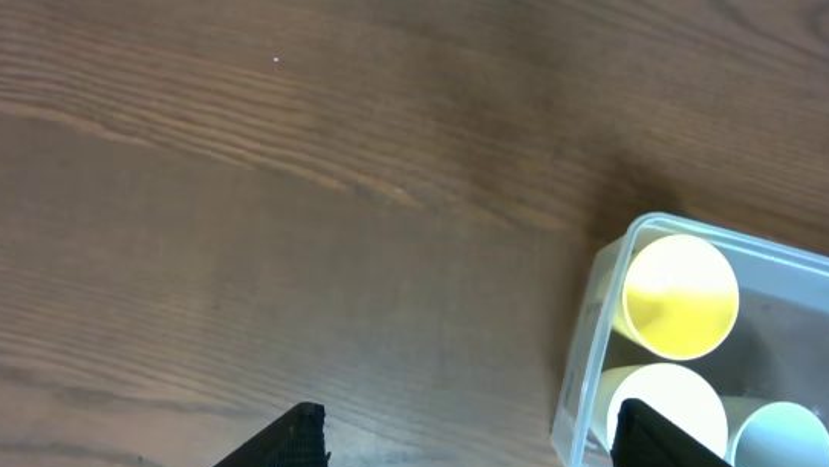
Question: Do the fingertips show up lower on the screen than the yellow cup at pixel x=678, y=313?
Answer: Yes.

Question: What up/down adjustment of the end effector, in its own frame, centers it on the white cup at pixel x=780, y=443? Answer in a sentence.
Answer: Aligning the fingers with the white cup at pixel x=780, y=443, as seen in the wrist camera, takes a vertical move of 18.7 cm down.

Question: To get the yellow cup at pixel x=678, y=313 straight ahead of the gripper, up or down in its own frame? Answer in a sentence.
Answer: To aim directly at the yellow cup at pixel x=678, y=313, the end effector must shift, in its own frame, down.

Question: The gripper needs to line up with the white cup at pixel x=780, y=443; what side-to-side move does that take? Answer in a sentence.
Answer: The lateral shift required before the jaws line up with the white cup at pixel x=780, y=443 is 21.5 cm right.

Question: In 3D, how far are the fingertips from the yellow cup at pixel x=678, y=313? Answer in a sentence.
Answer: From the end effector fingertips to the yellow cup at pixel x=678, y=313 it is 28.2 cm.

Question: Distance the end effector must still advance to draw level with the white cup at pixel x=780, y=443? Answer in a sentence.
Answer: The gripper's remaining advance to be level with the white cup at pixel x=780, y=443 is 16.8 cm.

